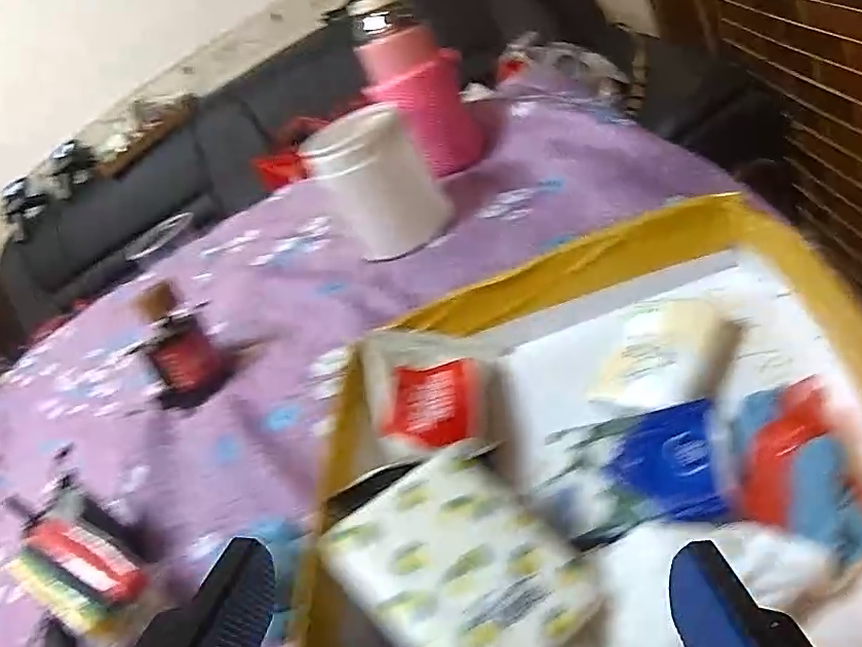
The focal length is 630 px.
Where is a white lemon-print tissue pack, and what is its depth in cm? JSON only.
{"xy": [460, 572], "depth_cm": 18.2}
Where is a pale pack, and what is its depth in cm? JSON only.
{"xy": [660, 351], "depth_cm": 26.8}
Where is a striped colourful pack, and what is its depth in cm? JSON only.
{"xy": [80, 567], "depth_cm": 28.2}
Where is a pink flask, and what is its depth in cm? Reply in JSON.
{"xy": [419, 94], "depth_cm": 52.4}
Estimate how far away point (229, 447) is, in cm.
39.6
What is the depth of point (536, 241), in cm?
42.3
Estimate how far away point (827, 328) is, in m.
0.239
